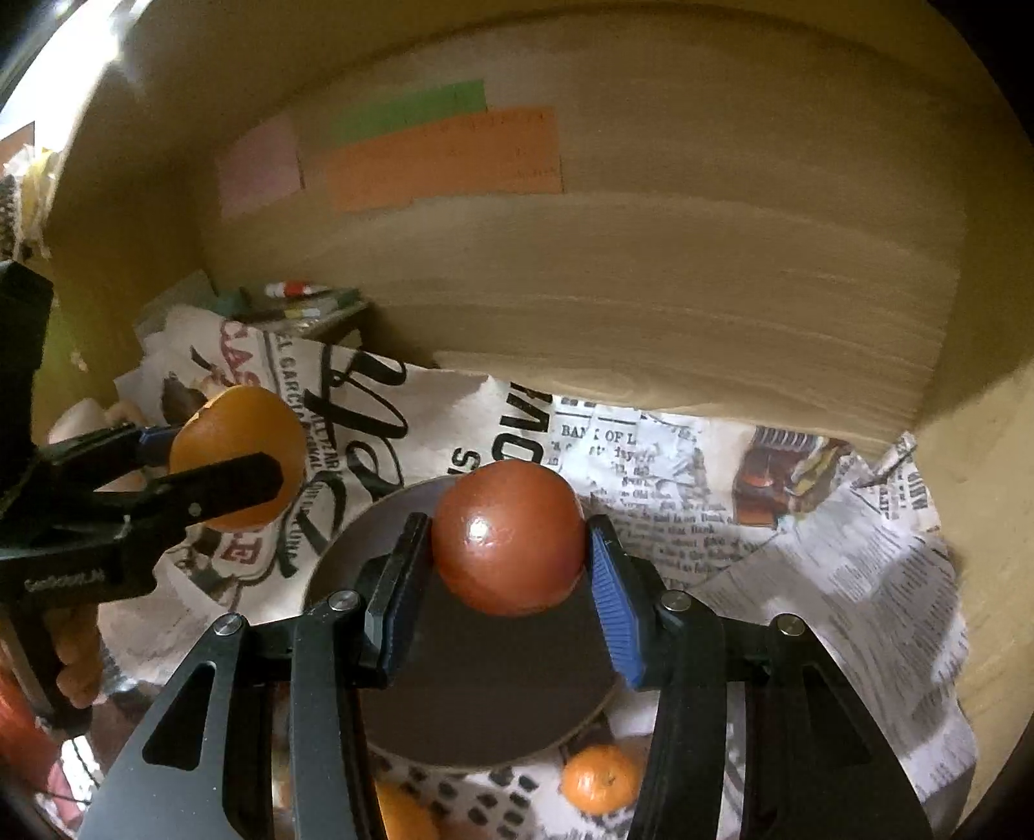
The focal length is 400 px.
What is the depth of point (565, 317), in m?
0.29
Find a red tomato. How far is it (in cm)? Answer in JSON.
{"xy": [508, 529], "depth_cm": 10.1}
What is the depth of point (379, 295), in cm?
33.5
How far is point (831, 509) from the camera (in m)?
0.24
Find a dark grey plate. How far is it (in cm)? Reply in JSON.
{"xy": [483, 693], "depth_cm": 17.3}
